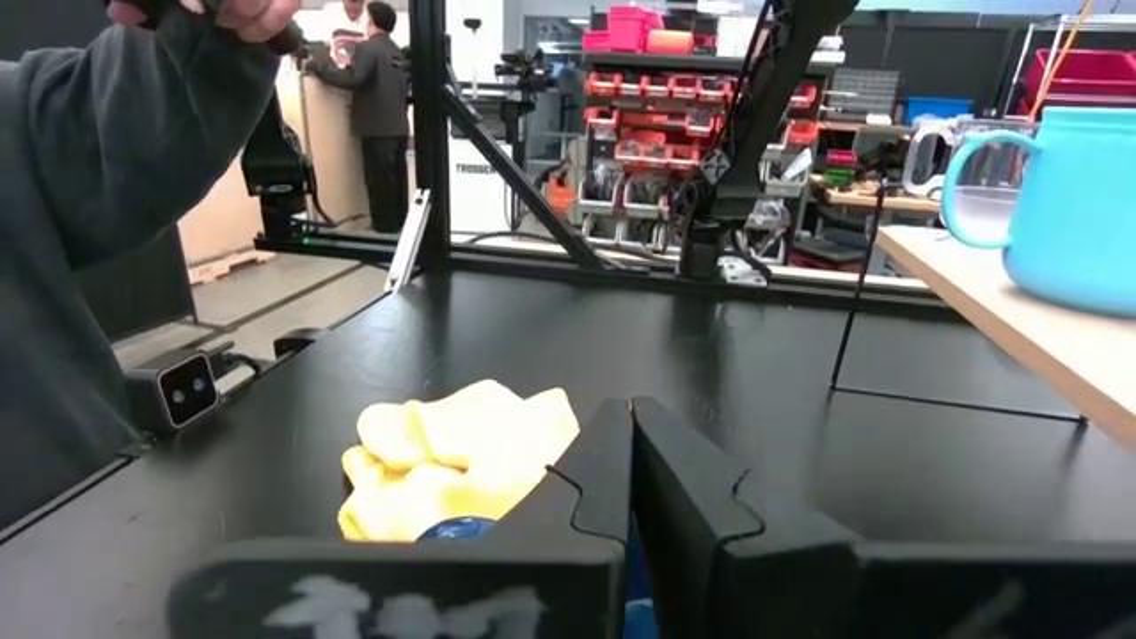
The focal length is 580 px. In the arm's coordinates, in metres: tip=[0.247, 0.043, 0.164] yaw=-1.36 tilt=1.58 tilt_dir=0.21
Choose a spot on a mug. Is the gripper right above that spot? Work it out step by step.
Mug: at (1067, 242)
Where the gripper would land: below the image
Gap right in the image ≈ 0.226 m
Gap up in the image ≈ 0.175 m
Image right, in the arm's axes = (cos(yaw), sin(yaw)) = (cos(-1.36), sin(-1.36)) = (0.209, -0.978)
Image up, in the arm's axes = (-sin(yaw), cos(yaw)) = (0.978, 0.209)
Move = gap right × image right + gap up × image up = 0.226 × (0.209, -0.978) + 0.175 × (0.978, 0.209) = (0.218, -0.184) m
New position = tip + move = (0.247, 0.043) + (0.218, -0.184) = (0.465, -0.141) m
Length of the move = √(0.218² + (-0.184)²) = 0.285 m
Lined up (within 0.02 m)? 0.285 ≥ 0.02, so no
